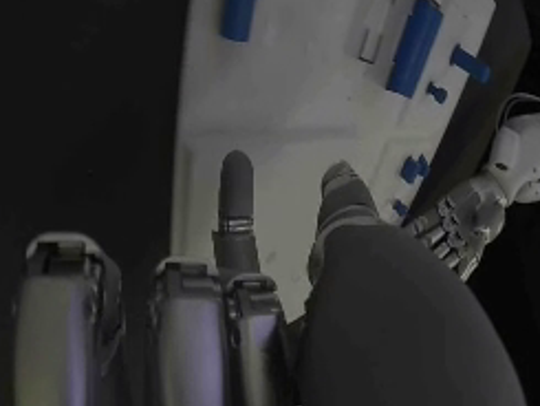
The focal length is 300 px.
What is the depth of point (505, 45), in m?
0.389
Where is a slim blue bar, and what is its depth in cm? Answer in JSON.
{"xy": [419, 36], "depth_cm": 19.0}
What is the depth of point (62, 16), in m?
0.083
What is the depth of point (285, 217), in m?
0.233
